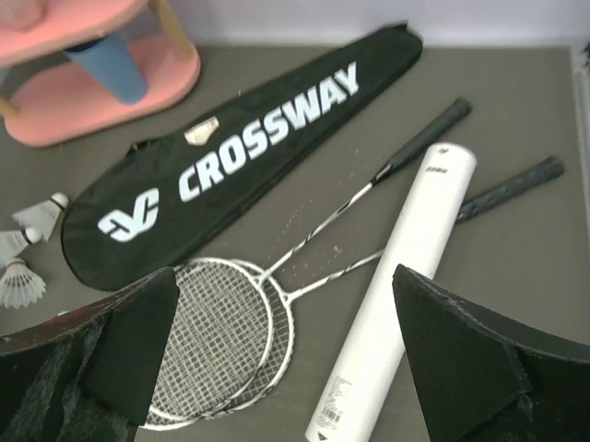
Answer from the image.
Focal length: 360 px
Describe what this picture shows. Two badminton rackets, some shuttlecocks, a black Crossway racket cover and a long white tube lie on a dark grey surface, with part of a pink shelf in the top left corner and a gripper's dark jaws at the bottom.
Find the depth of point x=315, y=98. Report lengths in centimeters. 61.4 cm.
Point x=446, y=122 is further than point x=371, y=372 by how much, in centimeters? 15.1 cm.
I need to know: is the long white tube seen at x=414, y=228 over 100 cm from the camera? No.
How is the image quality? Slightly soft, with even lighting
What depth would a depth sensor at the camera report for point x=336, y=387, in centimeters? 39.7 cm.
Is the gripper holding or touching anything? No, the gripper's jaws are open and nothing is held between them.
